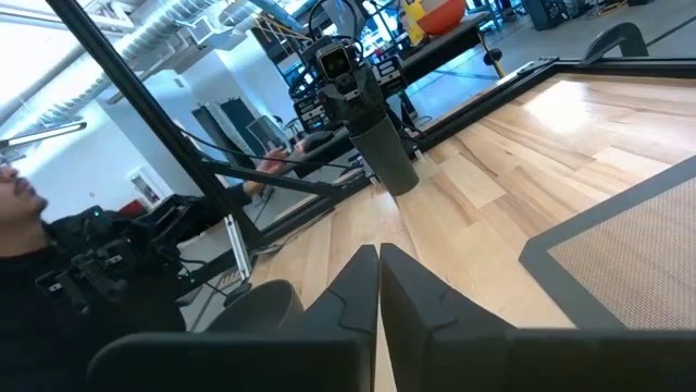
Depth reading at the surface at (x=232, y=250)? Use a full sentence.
From the viewpoint of this photo, the surface at (x=232, y=250) is 0.87 metres away.
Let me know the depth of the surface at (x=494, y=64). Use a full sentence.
The distance between the lens and the surface at (x=494, y=64) is 1.23 metres.
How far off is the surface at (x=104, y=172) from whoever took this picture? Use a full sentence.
The surface at (x=104, y=172) sits 4.45 metres from the camera.
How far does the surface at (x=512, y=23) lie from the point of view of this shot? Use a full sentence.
Relative to the camera, the surface at (x=512, y=23) sits at a depth of 4.98 metres.
